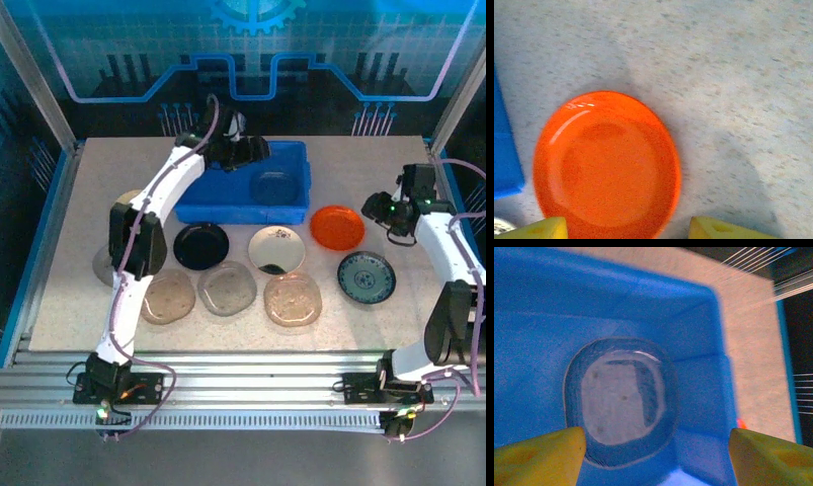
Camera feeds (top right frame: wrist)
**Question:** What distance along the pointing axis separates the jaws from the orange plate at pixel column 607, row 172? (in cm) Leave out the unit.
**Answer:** 13.3

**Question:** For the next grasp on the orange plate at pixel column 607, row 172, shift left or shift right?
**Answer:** left

